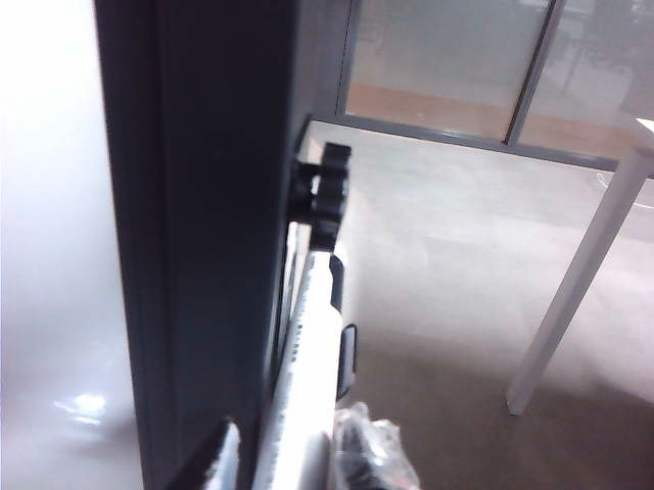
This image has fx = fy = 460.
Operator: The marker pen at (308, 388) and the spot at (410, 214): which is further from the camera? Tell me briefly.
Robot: The spot at (410, 214) is more distant.
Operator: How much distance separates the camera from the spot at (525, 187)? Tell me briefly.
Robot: Roughly 8.0 ft from the viewpoint.
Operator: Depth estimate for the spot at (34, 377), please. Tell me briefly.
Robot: 3.6 ft from the camera.
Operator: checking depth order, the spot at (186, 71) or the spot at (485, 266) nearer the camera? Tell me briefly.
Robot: Going with the spot at (186, 71).
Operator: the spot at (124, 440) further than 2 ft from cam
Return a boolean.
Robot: true
